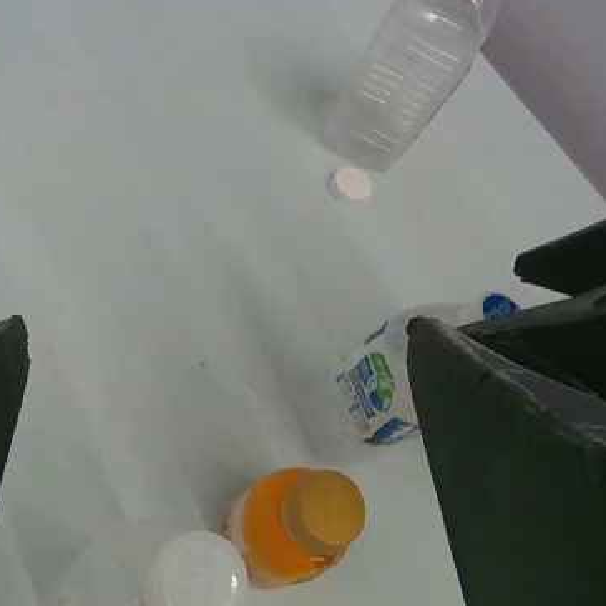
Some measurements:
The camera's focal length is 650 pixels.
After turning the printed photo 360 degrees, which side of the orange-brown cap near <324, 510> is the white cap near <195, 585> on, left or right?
left
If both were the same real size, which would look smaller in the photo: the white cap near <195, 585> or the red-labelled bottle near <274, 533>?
the red-labelled bottle
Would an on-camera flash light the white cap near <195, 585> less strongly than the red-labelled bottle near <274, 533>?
no
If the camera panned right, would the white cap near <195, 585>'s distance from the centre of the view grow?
yes
